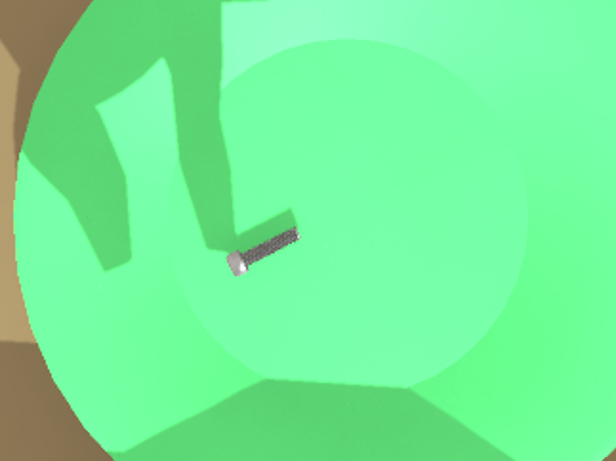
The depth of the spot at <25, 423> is 0.236 m.
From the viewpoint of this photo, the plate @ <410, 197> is 0.226 m away.
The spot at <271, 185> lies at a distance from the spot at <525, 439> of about 0.086 m.
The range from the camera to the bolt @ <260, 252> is 0.223 m.
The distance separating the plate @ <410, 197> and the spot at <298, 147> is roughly 0.031 m.
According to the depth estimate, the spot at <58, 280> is 0.218 m from the camera.
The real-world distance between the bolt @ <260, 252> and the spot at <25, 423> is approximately 0.080 m.
